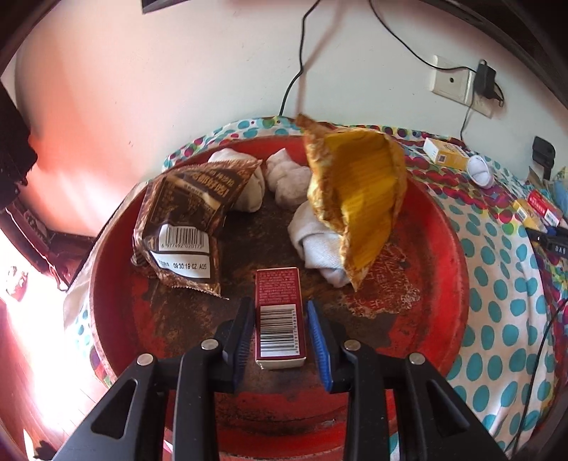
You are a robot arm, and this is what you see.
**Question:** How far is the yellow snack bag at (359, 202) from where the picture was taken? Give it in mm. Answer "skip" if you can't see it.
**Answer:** 129 mm

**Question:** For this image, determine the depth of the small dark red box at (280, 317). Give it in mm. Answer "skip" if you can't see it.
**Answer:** 123 mm

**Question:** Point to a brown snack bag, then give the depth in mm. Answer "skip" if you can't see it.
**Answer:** (188, 223), 145 mm

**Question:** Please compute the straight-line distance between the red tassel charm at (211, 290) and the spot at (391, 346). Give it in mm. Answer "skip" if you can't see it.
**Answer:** skip

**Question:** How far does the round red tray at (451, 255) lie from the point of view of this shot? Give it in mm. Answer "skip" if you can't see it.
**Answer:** 138 mm

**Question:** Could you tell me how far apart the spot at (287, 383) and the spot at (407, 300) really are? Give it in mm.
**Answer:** 113 mm

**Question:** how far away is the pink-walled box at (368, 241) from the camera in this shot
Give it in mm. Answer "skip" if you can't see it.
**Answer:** skip

